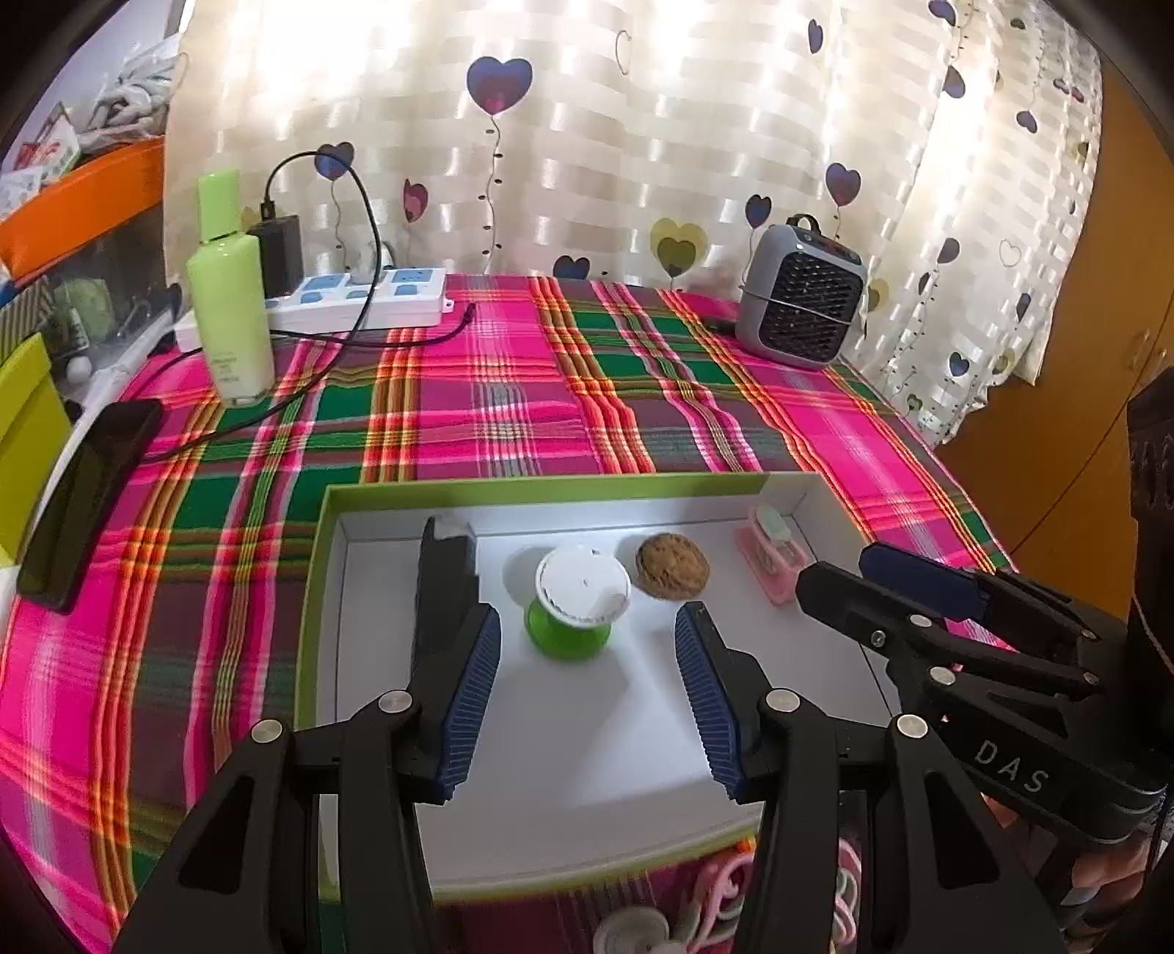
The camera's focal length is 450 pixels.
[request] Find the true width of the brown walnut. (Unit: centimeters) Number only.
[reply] 3.2
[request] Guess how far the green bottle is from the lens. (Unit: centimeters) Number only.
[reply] 17.8
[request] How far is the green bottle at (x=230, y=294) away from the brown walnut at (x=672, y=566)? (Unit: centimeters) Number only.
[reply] 27.8
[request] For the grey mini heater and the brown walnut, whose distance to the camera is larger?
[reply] grey mini heater
